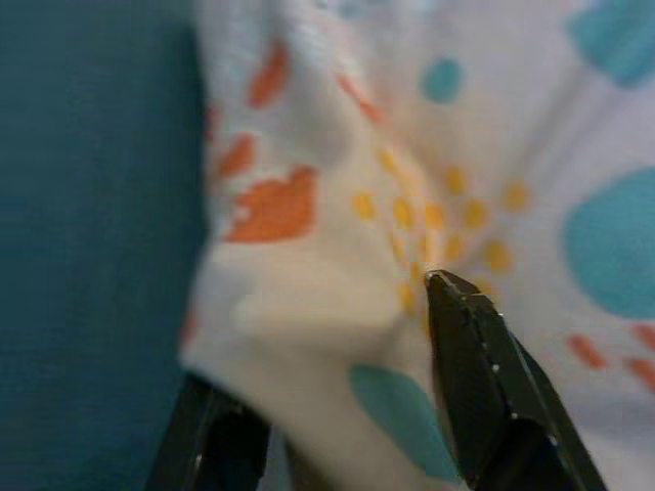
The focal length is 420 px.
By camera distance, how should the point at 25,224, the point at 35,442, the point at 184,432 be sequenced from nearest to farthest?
the point at 184,432 < the point at 35,442 < the point at 25,224

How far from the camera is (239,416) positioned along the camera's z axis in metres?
0.068

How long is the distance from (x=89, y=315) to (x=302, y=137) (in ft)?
0.500

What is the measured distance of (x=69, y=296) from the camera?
0.607 feet

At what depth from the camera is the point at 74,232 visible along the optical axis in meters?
0.202

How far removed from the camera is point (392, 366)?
0.082 metres

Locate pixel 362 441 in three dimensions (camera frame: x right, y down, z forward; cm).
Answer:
(0.5, 3.5, 7.6)

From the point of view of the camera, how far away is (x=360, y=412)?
7.6 centimetres

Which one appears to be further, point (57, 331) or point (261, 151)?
point (57, 331)

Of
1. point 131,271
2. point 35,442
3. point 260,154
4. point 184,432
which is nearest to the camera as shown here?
point 184,432

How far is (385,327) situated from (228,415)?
0.032 meters

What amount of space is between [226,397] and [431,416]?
0.152 ft

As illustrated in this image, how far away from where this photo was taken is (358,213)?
0.267 ft

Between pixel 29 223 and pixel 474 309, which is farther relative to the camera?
pixel 29 223

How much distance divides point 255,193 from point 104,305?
15.0 cm

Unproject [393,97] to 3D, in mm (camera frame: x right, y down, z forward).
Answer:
(16, -39, 113)

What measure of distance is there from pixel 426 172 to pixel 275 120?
0.131 feet

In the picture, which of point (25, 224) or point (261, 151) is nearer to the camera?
point (261, 151)

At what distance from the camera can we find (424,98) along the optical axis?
111 millimetres

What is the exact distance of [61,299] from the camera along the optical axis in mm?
181

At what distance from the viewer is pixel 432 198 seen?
107 mm

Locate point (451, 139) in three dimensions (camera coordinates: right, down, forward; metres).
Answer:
(0.031, -0.027, 0.108)
